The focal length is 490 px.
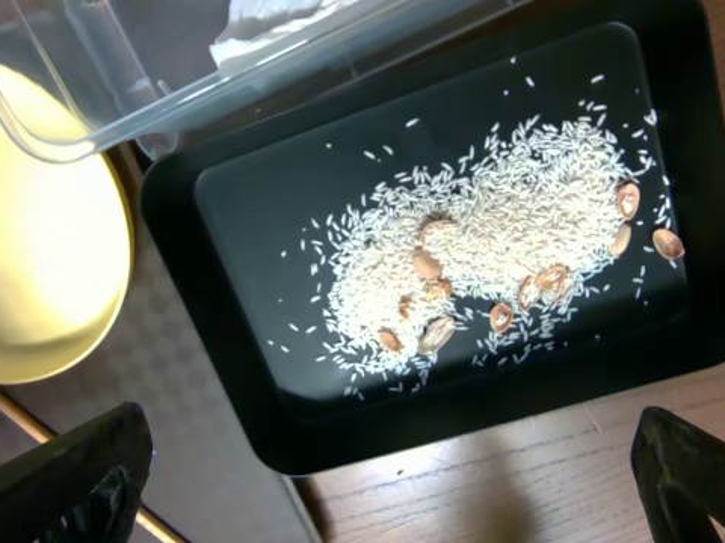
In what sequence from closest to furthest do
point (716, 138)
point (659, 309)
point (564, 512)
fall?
point (716, 138), point (659, 309), point (564, 512)

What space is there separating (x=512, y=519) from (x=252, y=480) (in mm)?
175

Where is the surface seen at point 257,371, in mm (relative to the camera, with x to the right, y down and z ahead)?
(-63, 61, 301)

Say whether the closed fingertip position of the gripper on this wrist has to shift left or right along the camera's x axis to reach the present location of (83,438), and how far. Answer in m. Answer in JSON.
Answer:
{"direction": "left", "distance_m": 0.050}

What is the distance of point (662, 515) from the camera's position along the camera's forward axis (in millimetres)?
81

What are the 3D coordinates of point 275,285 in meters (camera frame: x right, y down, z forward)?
(-0.051, 0.008, 0.291)

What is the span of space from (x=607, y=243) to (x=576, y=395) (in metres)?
0.087

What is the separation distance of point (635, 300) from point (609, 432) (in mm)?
88

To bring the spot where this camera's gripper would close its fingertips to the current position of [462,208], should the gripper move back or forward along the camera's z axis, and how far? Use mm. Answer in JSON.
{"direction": "forward", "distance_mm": 172}

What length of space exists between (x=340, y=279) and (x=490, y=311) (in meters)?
0.089

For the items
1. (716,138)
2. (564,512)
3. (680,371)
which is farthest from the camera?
(564,512)

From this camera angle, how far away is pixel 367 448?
28.8cm

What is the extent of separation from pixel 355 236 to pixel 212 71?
115 millimetres

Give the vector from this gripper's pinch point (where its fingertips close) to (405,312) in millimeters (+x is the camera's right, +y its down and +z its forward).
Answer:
(21, -10, 191)

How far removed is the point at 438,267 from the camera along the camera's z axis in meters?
0.277

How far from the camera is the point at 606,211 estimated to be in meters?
0.260

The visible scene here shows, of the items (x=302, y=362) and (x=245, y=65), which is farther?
(x=302, y=362)

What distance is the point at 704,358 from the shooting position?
9.81 inches

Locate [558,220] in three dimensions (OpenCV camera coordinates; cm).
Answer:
(10.7, -2.8, 26.3)

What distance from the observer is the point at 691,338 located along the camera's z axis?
264mm

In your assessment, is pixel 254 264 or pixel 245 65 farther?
pixel 254 264

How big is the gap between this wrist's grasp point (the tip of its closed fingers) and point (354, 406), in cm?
22.0

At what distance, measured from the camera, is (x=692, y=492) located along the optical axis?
7.3 cm

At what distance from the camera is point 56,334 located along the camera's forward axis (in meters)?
0.312

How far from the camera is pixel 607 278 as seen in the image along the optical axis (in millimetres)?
271

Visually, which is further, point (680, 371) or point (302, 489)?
point (302, 489)

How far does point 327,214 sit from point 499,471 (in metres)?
0.198
